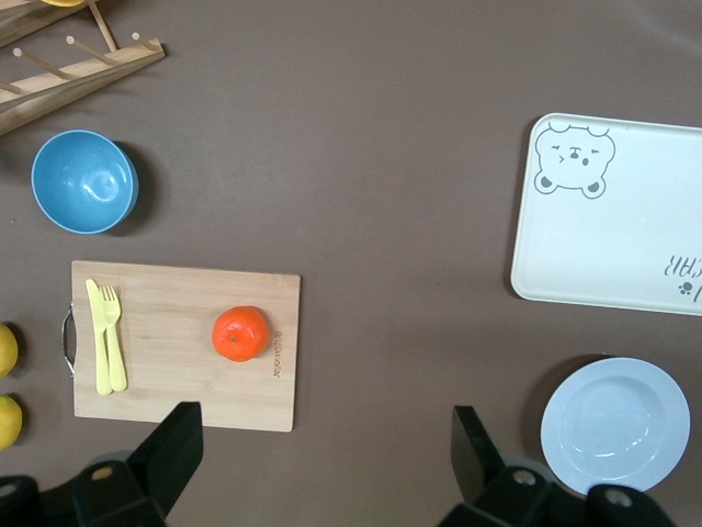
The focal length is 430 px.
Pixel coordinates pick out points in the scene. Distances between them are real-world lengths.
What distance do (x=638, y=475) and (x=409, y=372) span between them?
15.00 inches

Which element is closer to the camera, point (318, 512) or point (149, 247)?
point (149, 247)

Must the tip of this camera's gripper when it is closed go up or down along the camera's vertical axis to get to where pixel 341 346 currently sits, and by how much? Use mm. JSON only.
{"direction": "down", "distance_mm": 55}

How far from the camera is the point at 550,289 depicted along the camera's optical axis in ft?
2.049

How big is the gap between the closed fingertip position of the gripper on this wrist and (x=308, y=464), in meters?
0.554

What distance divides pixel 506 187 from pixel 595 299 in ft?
0.702

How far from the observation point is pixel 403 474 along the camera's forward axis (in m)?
0.661

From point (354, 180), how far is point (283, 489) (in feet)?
1.600

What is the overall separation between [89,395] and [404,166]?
1.904 feet

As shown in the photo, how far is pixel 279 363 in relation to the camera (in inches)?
24.79

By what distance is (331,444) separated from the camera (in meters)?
0.655

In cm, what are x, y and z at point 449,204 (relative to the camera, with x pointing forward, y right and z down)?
(61.4, 13.7, -9.1)

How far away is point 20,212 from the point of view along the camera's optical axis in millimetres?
613

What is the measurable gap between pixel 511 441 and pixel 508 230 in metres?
0.327

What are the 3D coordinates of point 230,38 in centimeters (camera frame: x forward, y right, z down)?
(58.6, -17.2, -31.8)

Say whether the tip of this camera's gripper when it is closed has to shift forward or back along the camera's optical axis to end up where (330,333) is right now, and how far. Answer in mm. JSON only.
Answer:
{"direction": "forward", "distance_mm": 470}

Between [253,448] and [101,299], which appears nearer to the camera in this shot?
[101,299]

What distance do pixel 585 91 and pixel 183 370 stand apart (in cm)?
70.7

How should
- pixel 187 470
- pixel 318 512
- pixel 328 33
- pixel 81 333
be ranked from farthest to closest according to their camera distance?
pixel 318 512 > pixel 81 333 > pixel 328 33 > pixel 187 470

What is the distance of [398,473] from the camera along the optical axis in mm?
661

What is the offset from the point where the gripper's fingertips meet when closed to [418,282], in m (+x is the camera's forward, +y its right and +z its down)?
(0.462, 0.104, -0.041)

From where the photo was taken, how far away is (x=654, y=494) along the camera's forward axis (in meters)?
0.667

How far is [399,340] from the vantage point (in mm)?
636

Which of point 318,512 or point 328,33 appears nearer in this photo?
point 328,33

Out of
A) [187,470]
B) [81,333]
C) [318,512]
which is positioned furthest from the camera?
[318,512]

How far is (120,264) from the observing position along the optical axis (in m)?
0.611

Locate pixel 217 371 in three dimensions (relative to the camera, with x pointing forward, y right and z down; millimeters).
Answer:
(631, -203, 154)
